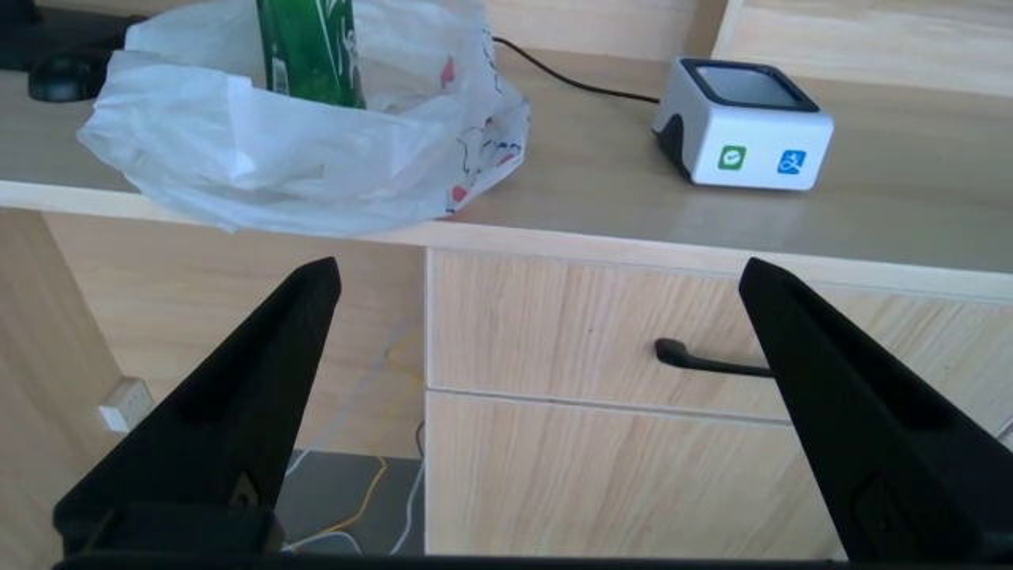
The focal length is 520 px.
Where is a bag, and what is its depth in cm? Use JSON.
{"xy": [258, 159], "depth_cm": 20.4}
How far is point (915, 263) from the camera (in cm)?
31.5
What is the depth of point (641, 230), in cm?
32.0
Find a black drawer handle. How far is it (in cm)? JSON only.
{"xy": [670, 349], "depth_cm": 36.2}
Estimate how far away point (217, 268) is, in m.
0.90
